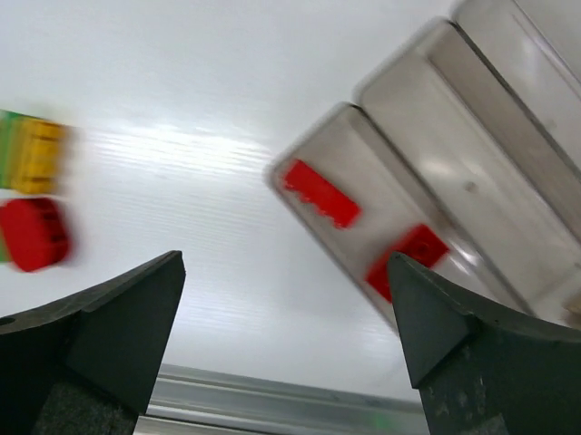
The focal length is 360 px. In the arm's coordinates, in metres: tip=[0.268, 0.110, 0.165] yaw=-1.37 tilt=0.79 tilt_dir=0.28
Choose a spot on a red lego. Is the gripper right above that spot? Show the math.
Red lego: at (331, 203)
Where the gripper would land: (308, 222)
Error right in the image ≈ 0.020 m
Error up in the image ≈ 0.017 m
Image right, in the arm's axes = (cos(yaw), sin(yaw)) = (cos(-1.37), sin(-1.37)) = (0.199, -0.980)
Image up, in the arm's axes = (-sin(yaw), cos(yaw)) = (0.980, 0.199)
Move = error right * image right + error up * image up = 0.020 * (0.199, -0.980) + 0.017 * (0.980, 0.199) = (0.021, -0.016) m
Target = tip + move = (0.268, 0.110) + (0.021, -0.016) = (0.289, 0.094) m
Distance to move = sqrt(0.021^2 + (-0.016)^2) = 0.026 m
Lined up (within 0.02 m)? 0.026 >= 0.02, so no
